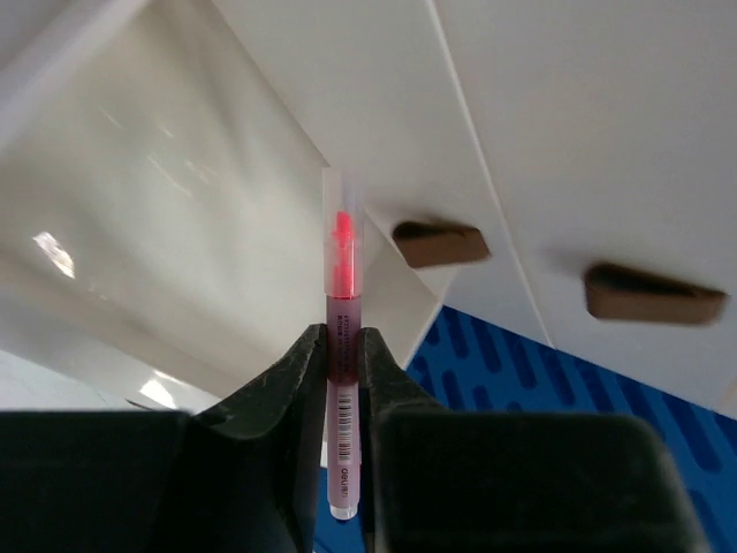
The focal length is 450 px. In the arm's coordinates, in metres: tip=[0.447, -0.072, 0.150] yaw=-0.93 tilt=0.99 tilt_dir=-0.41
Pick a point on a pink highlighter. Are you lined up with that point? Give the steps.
Pink highlighter: at (341, 288)
Where the gripper would land, going straight down: (139, 244)
Offset right in the picture: about -0.005 m (as if seen from straight overhead; perspective puts the point's pixel right of the landing spot)
Offset up in the picture: about 0.019 m (as if seen from straight overhead; perspective puts the point's pixel below the landing spot)
Picture right, in the arm's axes = (cos(yaw), sin(yaw)) = (cos(-0.93), sin(-0.93)) = (0.598, -0.802)
Picture up, in the arm's axes = (-sin(yaw), cos(yaw)) = (0.802, 0.598)
Move = offset right * picture right + offset up * picture up = -0.005 * (0.598, -0.802) + 0.019 * (0.802, 0.598) = (0.012, 0.015) m
Target = tip + move = (0.447, -0.072) + (0.012, 0.015) = (0.459, -0.057) m
Distance to move = sqrt(0.012^2 + 0.015^2) = 0.019 m
Lined up (within 0.02 m)? 0.019 < 0.02, so yes
